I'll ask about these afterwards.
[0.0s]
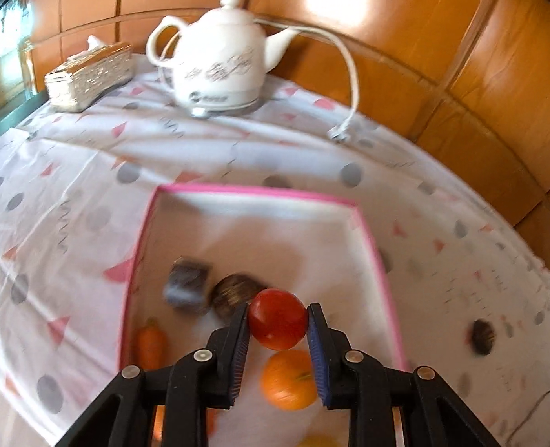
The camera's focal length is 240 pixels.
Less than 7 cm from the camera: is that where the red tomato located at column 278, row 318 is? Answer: no
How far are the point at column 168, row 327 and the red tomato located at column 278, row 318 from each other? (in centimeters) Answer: ~9.5 cm
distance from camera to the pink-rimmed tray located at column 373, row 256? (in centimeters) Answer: ~19.2 cm
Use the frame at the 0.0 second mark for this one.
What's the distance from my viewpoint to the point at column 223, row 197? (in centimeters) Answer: ~20.8 cm
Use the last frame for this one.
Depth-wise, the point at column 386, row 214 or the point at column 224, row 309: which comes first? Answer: the point at column 224, row 309
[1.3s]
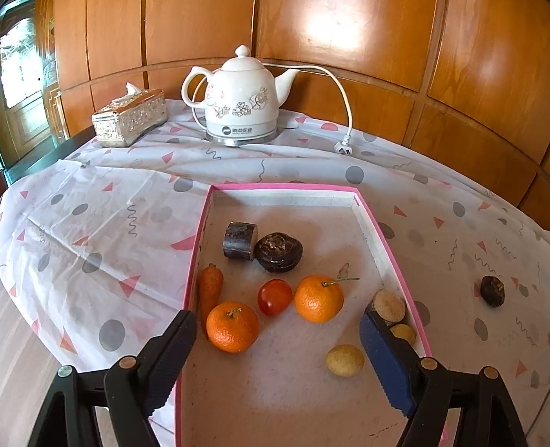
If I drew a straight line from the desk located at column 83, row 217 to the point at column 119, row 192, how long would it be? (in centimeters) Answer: ~7.2 cm
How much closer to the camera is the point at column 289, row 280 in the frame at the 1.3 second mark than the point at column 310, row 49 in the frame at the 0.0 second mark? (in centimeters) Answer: 12.8 cm
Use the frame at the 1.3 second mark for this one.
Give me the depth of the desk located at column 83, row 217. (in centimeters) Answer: ~28.4 cm
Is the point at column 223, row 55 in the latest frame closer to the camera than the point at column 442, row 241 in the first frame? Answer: no
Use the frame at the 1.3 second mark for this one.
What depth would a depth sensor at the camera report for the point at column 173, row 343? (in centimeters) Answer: ~7.9 cm
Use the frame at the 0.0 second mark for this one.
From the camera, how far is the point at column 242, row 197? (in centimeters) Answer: ~21.1 cm
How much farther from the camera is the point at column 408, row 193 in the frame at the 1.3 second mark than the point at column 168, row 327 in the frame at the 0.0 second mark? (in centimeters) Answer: 22.3 cm
